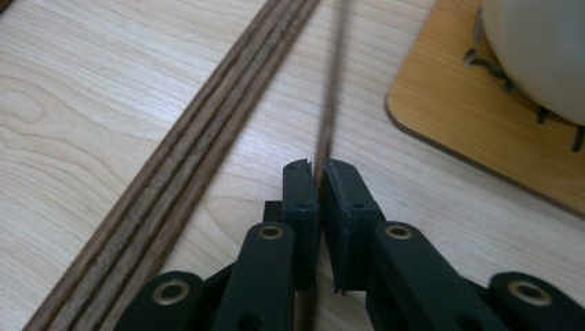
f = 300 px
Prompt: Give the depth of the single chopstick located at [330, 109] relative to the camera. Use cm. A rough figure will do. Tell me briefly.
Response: 13 cm or so.

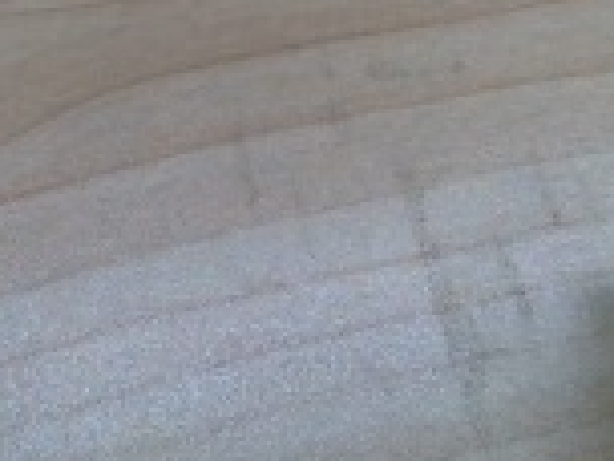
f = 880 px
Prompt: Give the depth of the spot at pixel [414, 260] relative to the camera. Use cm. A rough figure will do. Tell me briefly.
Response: 11 cm or so.

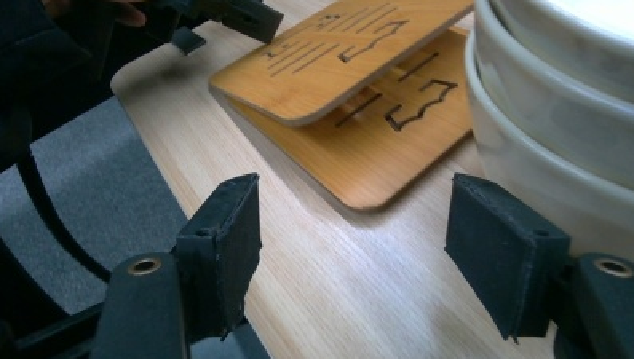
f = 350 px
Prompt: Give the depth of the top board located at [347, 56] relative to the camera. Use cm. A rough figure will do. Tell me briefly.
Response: 18 cm or so.

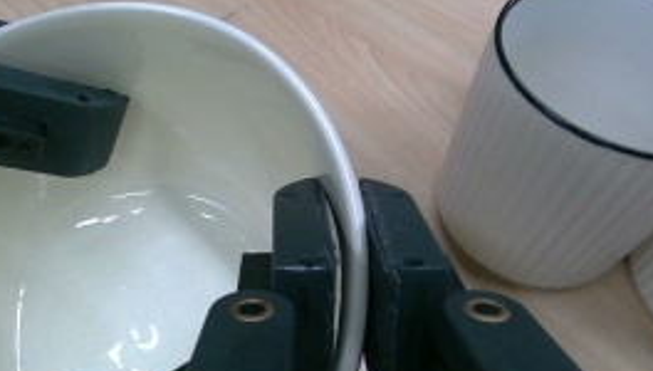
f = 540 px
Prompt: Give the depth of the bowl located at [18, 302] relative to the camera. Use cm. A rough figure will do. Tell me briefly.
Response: 15 cm or so.

